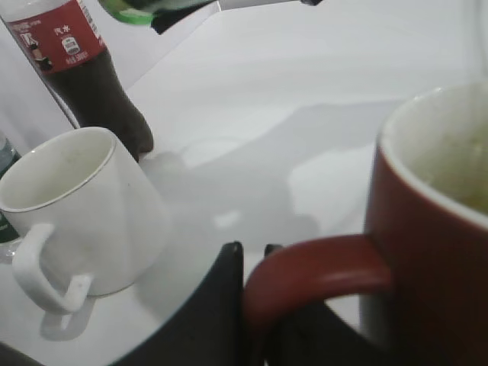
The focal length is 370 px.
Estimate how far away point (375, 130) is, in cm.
32.7
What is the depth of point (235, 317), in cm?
7.8
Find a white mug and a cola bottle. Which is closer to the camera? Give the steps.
White mug: pixel (80, 210), depth ~ 22.8 cm
Cola bottle: pixel (84, 72), depth ~ 32.8 cm
Depths: 22.8 < 32.8
Answer: white mug
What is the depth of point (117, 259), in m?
0.253
